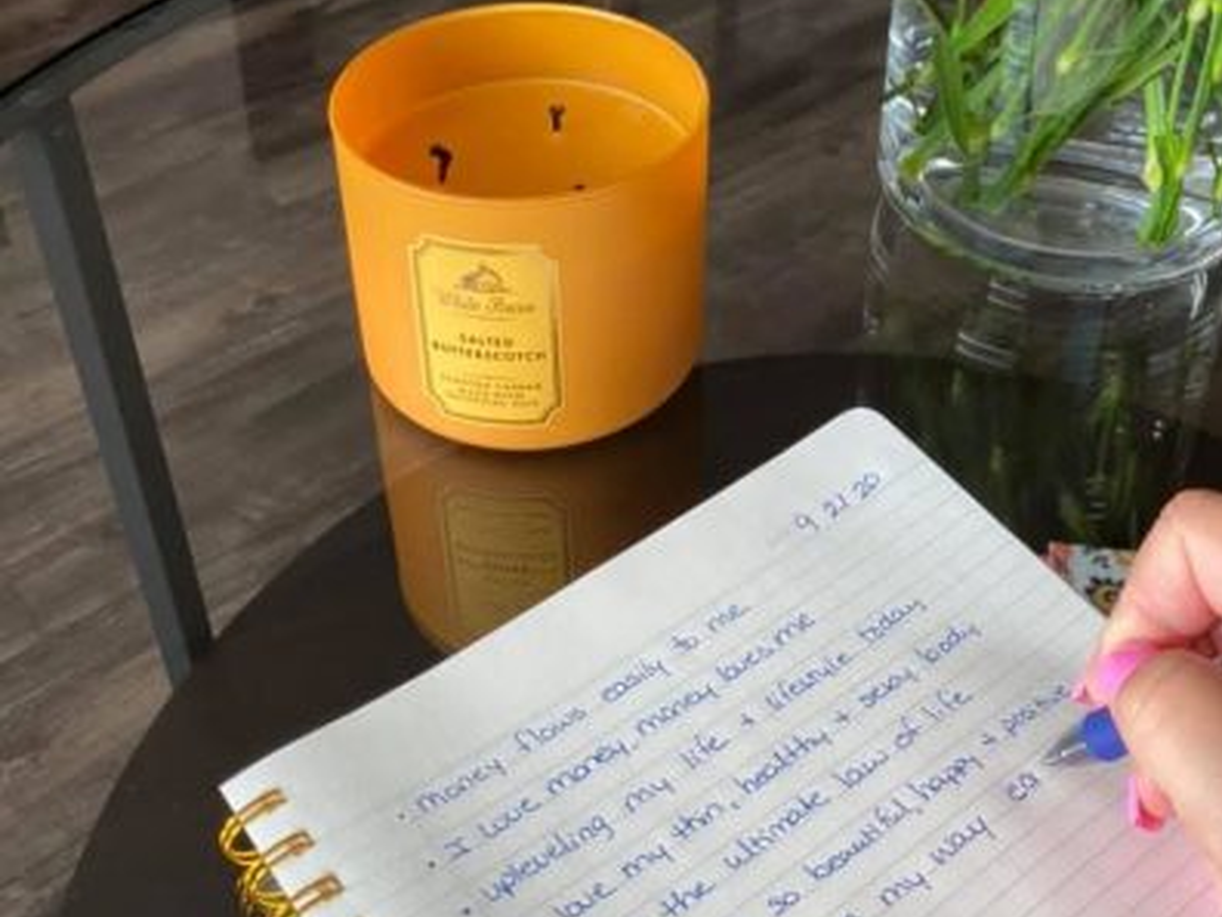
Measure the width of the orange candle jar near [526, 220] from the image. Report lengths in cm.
9.9 centimetres.
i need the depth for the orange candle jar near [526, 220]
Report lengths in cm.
68.9 centimetres.
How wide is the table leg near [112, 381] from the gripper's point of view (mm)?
21 millimetres.
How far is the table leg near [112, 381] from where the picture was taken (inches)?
33.9 inches.
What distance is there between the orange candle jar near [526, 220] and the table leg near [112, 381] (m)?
0.233 metres.
